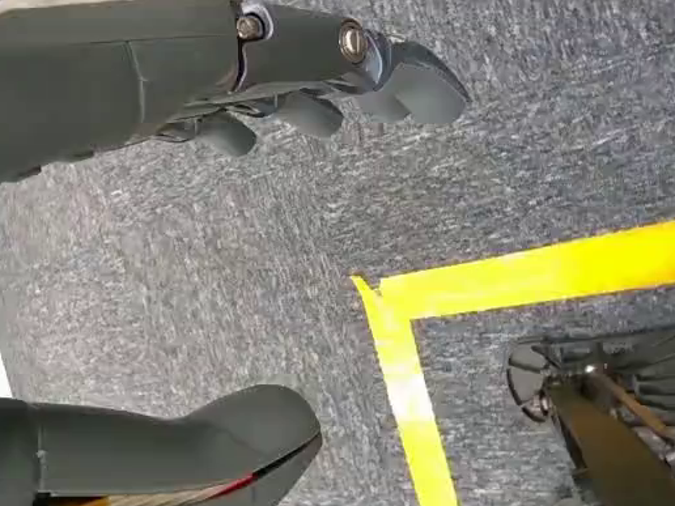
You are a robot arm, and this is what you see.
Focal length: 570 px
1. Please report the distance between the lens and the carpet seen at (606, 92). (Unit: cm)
57.4
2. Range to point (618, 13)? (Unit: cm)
55.4
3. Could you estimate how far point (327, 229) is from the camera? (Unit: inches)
31.6
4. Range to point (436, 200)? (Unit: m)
0.700
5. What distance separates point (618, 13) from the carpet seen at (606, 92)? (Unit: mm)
74
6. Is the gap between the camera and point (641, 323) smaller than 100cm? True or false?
true
